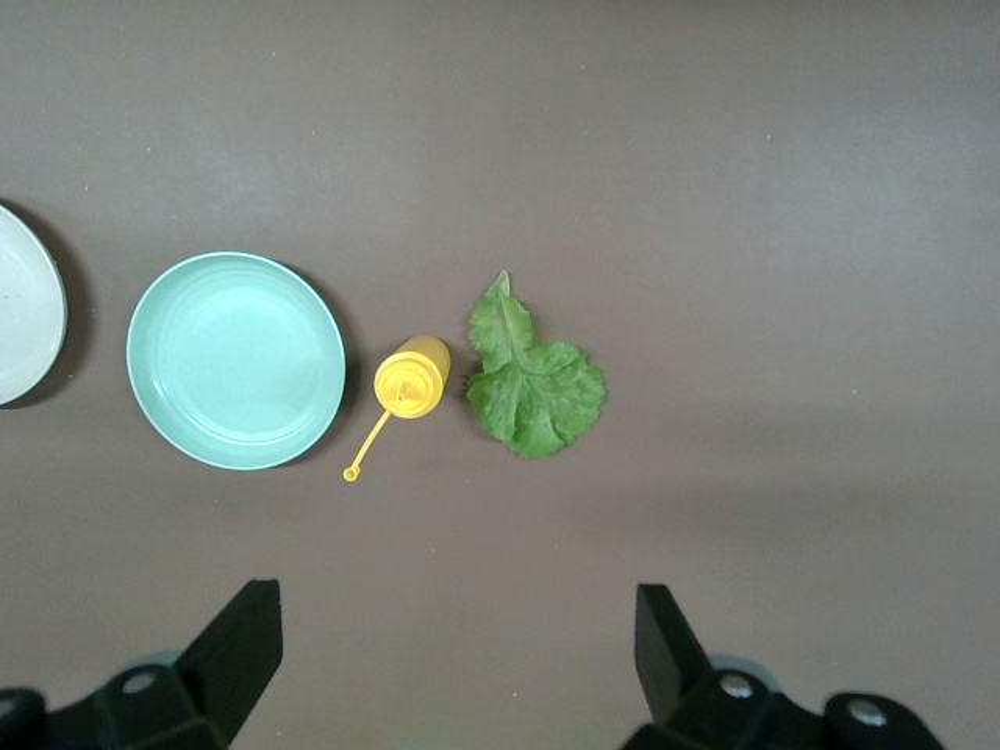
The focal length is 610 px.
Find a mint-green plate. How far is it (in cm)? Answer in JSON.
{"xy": [235, 355], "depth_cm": 55.9}
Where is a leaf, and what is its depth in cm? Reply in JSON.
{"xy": [536, 397], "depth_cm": 55.4}
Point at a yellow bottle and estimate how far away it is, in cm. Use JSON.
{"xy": [411, 378], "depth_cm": 41.0}
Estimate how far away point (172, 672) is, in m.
0.110
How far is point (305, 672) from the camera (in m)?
0.622
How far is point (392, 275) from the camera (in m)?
0.548
